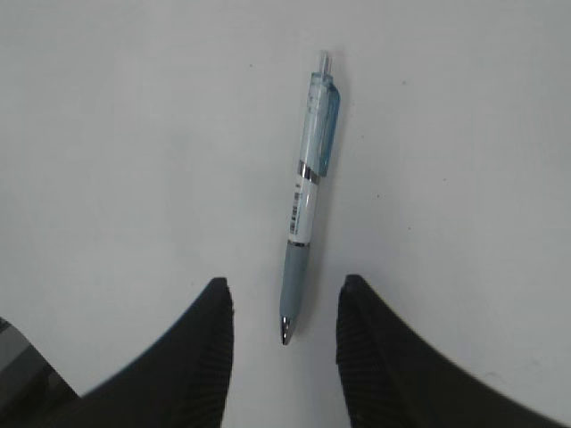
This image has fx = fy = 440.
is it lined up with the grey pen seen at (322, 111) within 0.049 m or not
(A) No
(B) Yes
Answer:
(B) Yes
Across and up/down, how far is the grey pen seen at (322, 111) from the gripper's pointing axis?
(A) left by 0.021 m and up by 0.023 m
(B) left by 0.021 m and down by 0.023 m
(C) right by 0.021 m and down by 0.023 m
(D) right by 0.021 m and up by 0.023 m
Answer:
(D) right by 0.021 m and up by 0.023 m
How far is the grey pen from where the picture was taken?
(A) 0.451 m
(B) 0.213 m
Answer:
(B) 0.213 m
